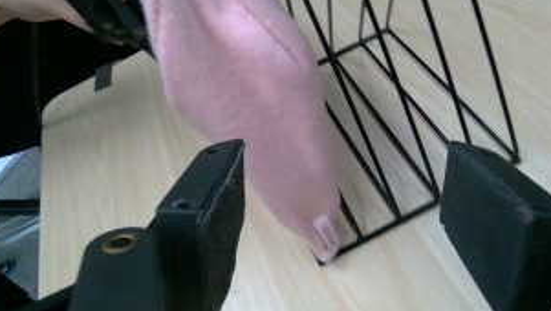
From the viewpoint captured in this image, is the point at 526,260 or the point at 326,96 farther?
the point at 326,96

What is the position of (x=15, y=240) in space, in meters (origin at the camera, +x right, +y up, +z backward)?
(-0.840, -0.275, -1.364)

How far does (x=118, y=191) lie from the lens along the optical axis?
392 millimetres

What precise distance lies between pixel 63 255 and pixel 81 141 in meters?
0.137

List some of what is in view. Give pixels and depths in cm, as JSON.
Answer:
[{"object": "hat", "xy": [229, 75], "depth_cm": 18.5}, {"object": "rack", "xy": [412, 57], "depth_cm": 35.9}]

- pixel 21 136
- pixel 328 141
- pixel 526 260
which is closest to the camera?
pixel 526 260

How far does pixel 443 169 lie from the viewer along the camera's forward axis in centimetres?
28.9

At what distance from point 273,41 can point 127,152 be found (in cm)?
27.8

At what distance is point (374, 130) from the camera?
329 millimetres

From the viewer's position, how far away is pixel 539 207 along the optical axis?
6.6 cm

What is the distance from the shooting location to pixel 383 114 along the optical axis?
0.335m

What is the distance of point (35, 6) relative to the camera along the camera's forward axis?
0.341 metres

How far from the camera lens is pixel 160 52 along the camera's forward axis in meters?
0.172

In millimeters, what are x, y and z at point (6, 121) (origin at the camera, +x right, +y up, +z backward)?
(-799, 103, -1240)

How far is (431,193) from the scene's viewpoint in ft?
0.919

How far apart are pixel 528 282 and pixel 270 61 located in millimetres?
145

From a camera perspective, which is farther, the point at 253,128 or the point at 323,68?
the point at 323,68

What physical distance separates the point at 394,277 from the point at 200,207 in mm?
220
